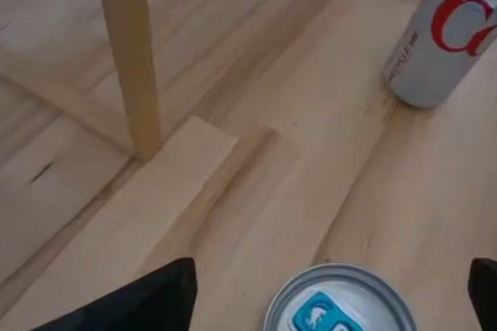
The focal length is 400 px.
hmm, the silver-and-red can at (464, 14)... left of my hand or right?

Right.

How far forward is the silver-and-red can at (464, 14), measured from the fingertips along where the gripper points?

Around 21.3cm.

